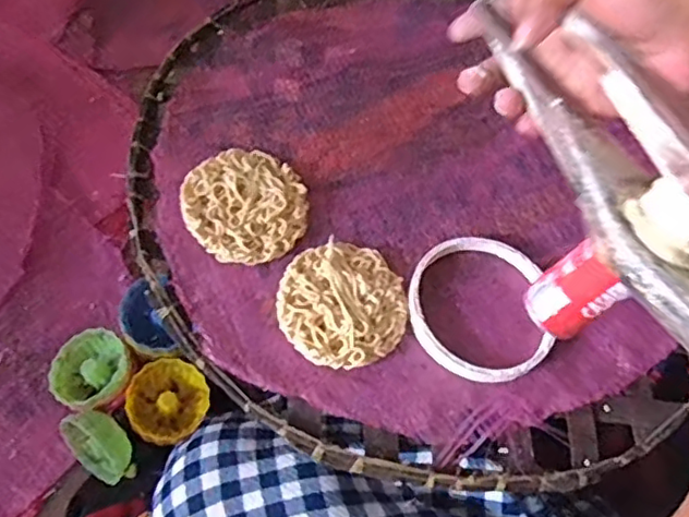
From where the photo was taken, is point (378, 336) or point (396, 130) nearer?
point (378, 336)

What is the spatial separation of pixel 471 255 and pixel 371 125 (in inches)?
4.48

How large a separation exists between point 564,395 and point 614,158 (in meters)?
0.132

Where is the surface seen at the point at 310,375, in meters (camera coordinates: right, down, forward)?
(-0.019, 0.064, 0.354)

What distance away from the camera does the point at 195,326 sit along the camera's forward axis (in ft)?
1.161

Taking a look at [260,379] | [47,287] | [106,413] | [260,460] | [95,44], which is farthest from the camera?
[95,44]

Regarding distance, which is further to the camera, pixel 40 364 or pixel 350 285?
pixel 40 364

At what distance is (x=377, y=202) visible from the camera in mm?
417

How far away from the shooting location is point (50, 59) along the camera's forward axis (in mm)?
684

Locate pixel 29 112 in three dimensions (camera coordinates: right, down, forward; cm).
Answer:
(-31.9, -14.7, 65.2)

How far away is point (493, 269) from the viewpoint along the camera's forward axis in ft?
1.327

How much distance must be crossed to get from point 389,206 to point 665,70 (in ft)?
0.571

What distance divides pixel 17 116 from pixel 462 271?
494mm

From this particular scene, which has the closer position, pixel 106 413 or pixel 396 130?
pixel 396 130

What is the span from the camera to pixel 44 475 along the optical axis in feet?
1.649

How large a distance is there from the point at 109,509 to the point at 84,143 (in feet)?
1.165

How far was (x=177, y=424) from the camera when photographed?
20.36 inches

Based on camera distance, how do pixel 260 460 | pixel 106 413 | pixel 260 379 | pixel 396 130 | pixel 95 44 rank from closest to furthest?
1. pixel 260 379
2. pixel 260 460
3. pixel 396 130
4. pixel 106 413
5. pixel 95 44

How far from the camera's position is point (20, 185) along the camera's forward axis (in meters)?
0.608

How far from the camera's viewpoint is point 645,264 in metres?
0.278

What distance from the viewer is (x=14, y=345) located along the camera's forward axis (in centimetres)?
54.4

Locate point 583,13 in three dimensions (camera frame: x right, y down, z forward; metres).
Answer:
(0.108, -0.110, 0.298)

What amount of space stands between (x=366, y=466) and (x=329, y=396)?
0.133ft
